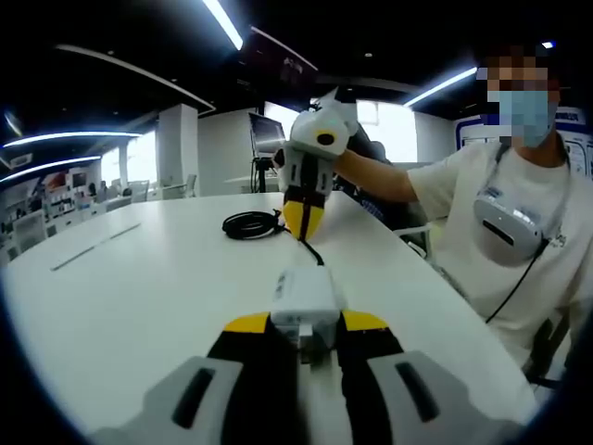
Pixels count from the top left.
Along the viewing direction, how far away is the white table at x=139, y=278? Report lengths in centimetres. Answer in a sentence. That's 16.3 centimetres.
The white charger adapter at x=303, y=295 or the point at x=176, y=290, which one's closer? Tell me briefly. The white charger adapter at x=303, y=295, I think.
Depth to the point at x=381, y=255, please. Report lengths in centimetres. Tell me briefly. Depth: 21.9 centimetres.
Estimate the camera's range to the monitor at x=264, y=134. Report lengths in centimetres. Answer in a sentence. It's 90.2 centimetres away.
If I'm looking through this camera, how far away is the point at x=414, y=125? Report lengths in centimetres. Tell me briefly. Maybe 433.1 centimetres.
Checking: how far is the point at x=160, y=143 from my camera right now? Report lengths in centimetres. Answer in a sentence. I'd estimate 340.2 centimetres.
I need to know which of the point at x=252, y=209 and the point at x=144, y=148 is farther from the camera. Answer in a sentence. The point at x=144, y=148 is the farther one.
